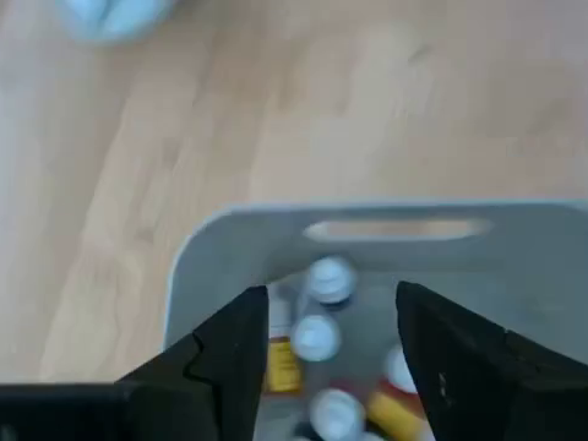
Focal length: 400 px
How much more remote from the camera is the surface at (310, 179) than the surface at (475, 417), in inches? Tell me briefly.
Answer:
5.9 inches, approximately.
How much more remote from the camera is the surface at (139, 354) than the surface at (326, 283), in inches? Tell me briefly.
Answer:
1.3 inches, approximately.
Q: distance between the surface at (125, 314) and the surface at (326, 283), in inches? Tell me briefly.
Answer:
Best guess: 4.5 inches.
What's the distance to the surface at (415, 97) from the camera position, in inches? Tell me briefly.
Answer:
Approximately 8.8 inches.
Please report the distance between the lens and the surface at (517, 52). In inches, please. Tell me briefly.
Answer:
Close to 8.7 inches.
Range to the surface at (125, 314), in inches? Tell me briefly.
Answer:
Close to 8.4 inches.
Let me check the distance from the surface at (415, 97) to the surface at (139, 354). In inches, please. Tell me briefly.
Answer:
Just about 8.1 inches.
